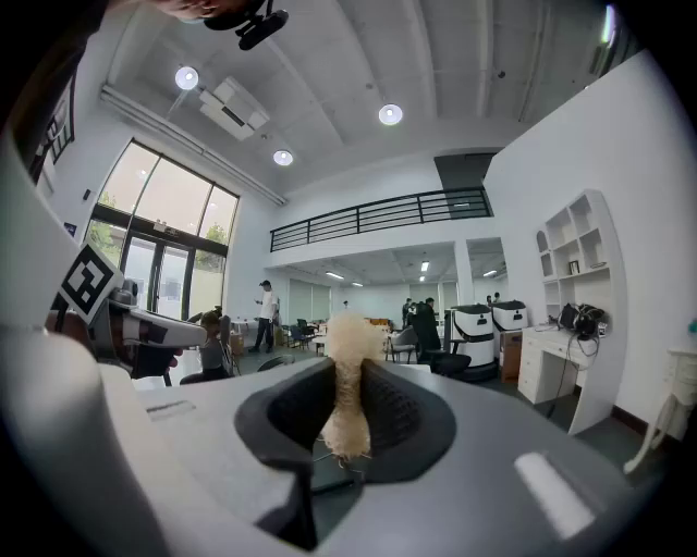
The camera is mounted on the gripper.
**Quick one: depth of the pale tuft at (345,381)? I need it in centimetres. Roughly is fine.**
Its depth is about 9 centimetres.

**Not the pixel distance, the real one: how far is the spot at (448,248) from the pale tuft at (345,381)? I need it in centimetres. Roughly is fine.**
Just about 461 centimetres.

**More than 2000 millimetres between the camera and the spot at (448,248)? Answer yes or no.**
yes

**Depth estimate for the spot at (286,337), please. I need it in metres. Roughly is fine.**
I'd say 5.02 metres.

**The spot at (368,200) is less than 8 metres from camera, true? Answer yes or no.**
yes

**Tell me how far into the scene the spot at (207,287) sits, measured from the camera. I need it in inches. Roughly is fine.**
Roughly 135 inches from the viewpoint.

